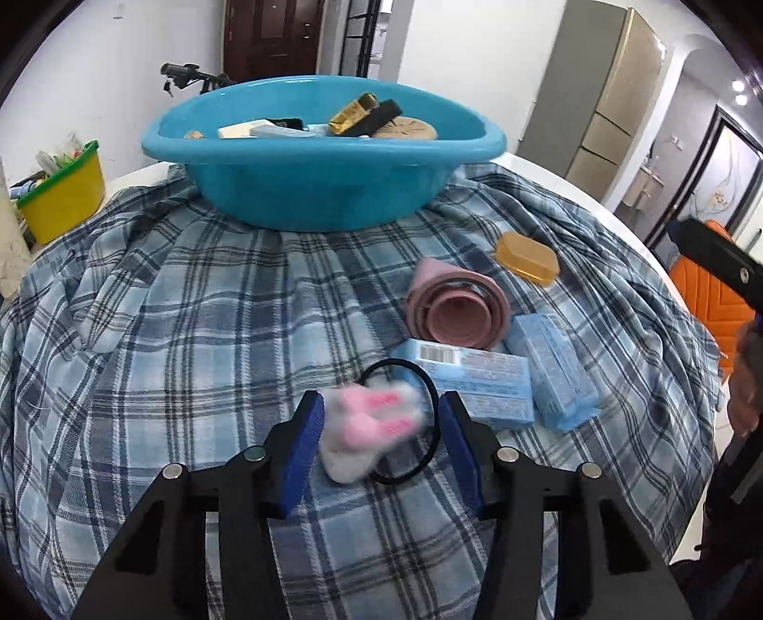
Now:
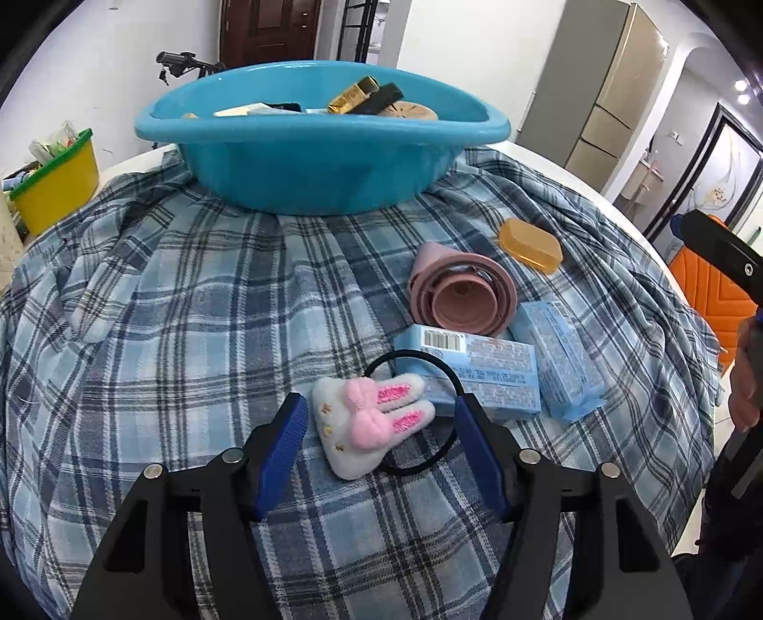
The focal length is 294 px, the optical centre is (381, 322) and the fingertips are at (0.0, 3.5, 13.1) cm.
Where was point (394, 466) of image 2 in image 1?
[389, 474]
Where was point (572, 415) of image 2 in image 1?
[566, 424]
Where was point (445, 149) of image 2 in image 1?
[441, 167]
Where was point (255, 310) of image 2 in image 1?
[259, 325]
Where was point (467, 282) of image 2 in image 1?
[461, 298]
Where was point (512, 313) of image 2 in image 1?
[506, 326]
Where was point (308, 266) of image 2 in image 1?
[310, 283]
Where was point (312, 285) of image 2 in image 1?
[313, 301]
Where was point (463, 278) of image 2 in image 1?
[457, 294]
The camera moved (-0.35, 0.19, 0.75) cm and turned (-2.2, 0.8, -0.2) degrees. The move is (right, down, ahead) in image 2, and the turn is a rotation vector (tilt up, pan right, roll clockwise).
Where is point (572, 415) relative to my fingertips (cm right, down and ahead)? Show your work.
Match in image 1: (566, 424)
Lens distortion: too large to triangulate
Depth ≈ 13.7 cm
Right of the camera ≈ 11.0 cm
Down from the camera ≈ 5.4 cm
Offset = (right, down, depth) - fingertips = (11.0, 5.4, 13.7) - (0.0, 3.5, 13.1) = (11.0, 1.9, 0.6) cm
Between the fingers? no
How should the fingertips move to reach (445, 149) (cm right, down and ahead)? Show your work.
Match in image 1: (441, 167)
Lens distortion: too large to triangulate
Depth ≈ 17.3 cm
Right of the camera ≈ 4.4 cm
Down from the camera ≈ -11.8 cm
Offset = (right, down, depth) - fingertips = (4.4, -11.8, 17.3) - (0.0, 3.5, 13.1) = (4.4, -15.3, 4.2) cm
Between the fingers? no
